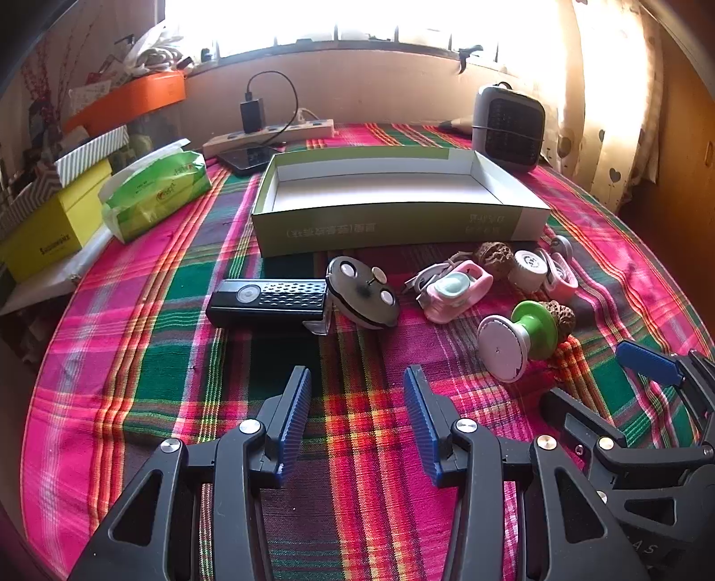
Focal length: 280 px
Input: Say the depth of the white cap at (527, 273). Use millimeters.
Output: approximately 157 millimeters
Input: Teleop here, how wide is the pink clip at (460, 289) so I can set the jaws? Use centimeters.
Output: approximately 2.2 centimeters
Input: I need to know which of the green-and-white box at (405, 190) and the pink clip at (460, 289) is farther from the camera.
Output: the green-and-white box
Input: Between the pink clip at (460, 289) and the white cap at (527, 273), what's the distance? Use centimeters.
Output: approximately 6.3 centimeters
